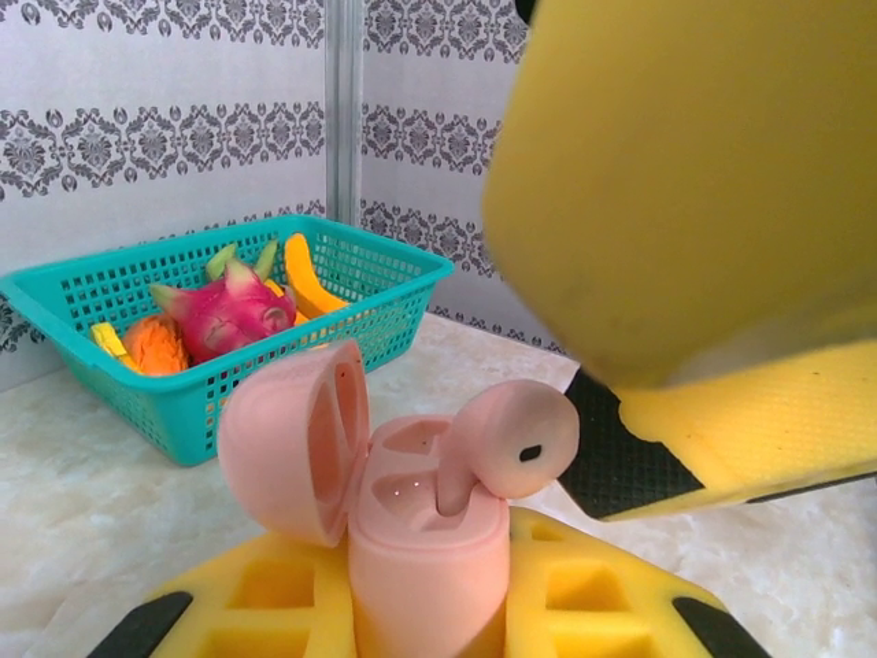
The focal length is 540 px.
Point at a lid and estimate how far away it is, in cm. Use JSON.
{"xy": [293, 424], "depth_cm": 6.0}
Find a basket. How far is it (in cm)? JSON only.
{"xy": [376, 273], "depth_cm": 63.6}
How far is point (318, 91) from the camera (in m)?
0.72
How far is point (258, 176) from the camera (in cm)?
67.6
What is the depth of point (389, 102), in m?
0.72
